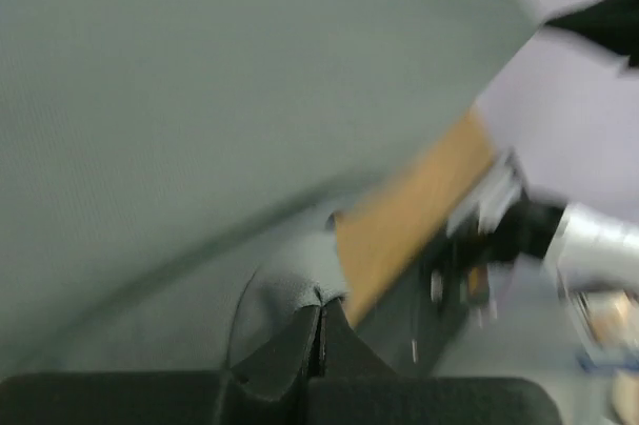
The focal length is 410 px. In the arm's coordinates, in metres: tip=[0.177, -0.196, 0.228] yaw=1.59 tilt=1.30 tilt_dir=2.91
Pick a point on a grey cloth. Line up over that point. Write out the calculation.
Grey cloth: pixel (190, 147)
Going straight down, the gripper lands at: (139, 345)
Offset right in the image ≈ -0.029 m, ignoring height (the point only appears right of the landing spot because of the viewpoint)
Offset up in the image ≈ 0.087 m
Image right, in the arm's axes = (cos(yaw), sin(yaw)) = (cos(1.59), sin(1.59)) = (-0.019, 1.000)
Image up, in the arm's axes = (-sin(yaw), cos(yaw)) = (-1.000, -0.019)
Move = offset right × image right + offset up × image up = -0.029 × (-0.019, 1.000) + 0.087 × (-1.000, -0.019) = (-0.086, -0.031) m
New position = tip + move = (0.177, -0.196) + (-0.086, -0.031) = (0.091, -0.227) m
Distance to move = √((-0.086)² + (-0.031)²) = 0.091 m
Lined up to begin with (within 0.02 m)? 0.091 ≥ 0.02, so no
